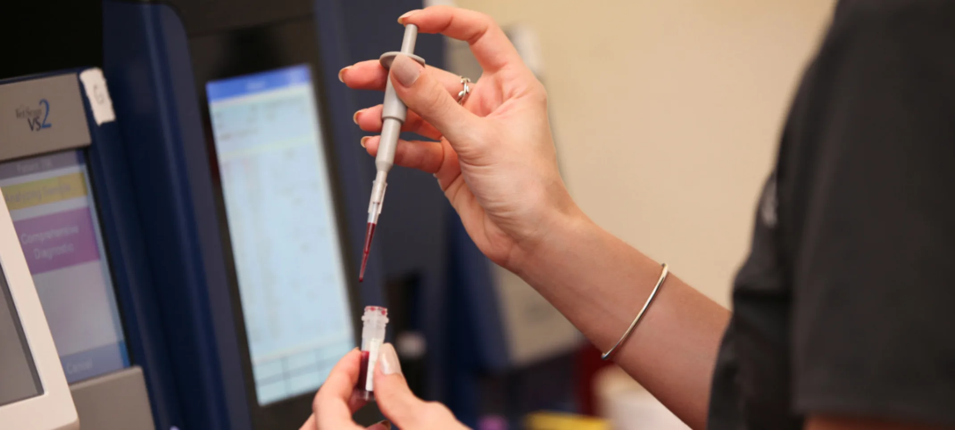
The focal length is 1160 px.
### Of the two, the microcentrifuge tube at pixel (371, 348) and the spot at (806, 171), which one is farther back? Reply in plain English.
The microcentrifuge tube at pixel (371, 348) is more distant.

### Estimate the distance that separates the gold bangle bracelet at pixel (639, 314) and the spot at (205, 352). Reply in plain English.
Around 22.2 centimeters, point to point.

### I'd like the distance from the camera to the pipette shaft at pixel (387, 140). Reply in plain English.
Somewhere near 57.6 centimeters.

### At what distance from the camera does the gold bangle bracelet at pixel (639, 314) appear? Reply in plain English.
60.5 centimeters from the camera.

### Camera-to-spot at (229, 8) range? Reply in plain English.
Roughly 58.2 centimeters.

